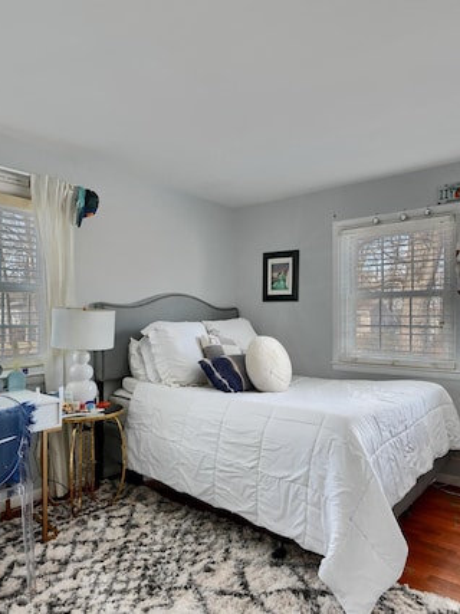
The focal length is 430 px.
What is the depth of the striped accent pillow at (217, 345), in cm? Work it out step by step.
Endpoints: (202, 353), (241, 348)
Actual span ≈ 30.2 cm
Span in the image = √((241 − 202)² + (353 − 348)²) = 39 px
Distance = focal length × actual span / span in the image = 430 × 30.2 / 39 = 333.0 cm
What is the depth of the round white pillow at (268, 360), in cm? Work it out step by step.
Endpoints: (268, 336), (268, 392)
Actual span ≈ 37.1 cm
Span in the image = 392 − 336 = 56 px
Distance = focal length × actual span / span in the image = 430 × 37.1 / 56 = 284.9 cm
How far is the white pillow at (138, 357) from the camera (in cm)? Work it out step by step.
Endpoints: (132, 338), (143, 381)
Actual span ≈ 32.8 cm
Span in the image = √((143 − 132)² + (381 − 338)²) = 44 px
Distance = focal length × actual span / span in the image = 430 × 32.8 / 44 = 320.5 cm
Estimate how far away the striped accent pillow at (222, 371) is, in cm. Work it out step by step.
Endpoints: (199, 361), (253, 389)
Actual span ≈ 40.8 cm
Span in the image = √((253 − 199)² + (389 − 361)²) = 61 px
Distance = focal length × actual span / span in the image = 430 × 40.8 / 61 = 287.6 cm
